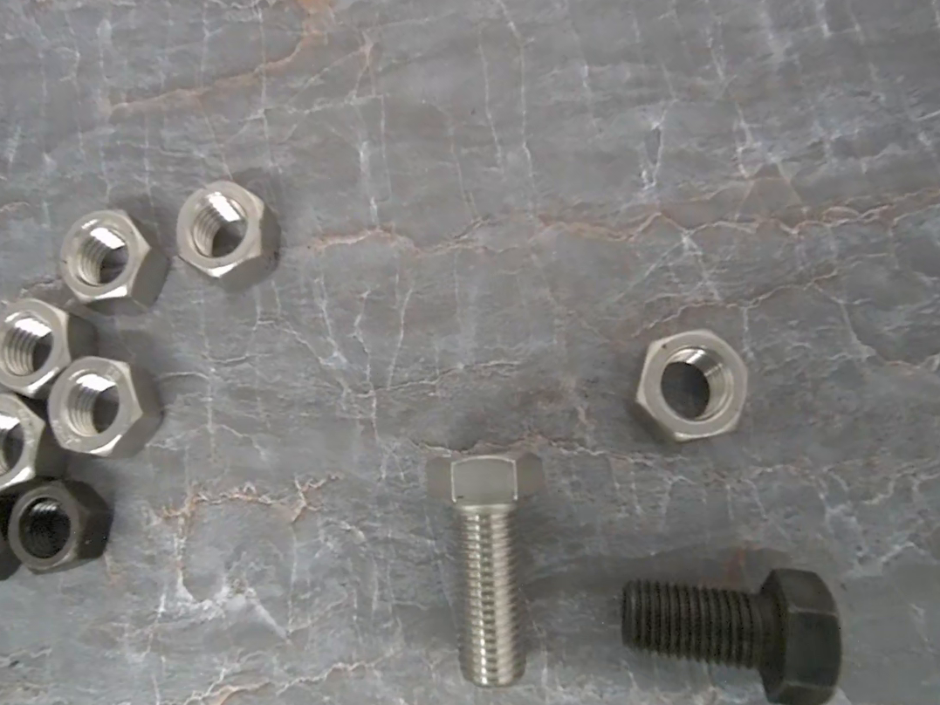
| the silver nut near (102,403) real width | 28 mm |
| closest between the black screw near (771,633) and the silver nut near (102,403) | the black screw |
